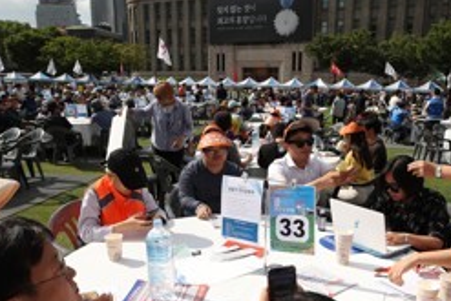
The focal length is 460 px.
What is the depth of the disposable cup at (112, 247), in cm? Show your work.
Endpoints: (113, 232), (113, 261)
Real size ≈ 19.1 cm
Size in pixels = 261 − 232 = 29 px
Distance = focal length × real size ÷ size in pixels = 460 × 19.1 ÷ 29 = 303.0 cm
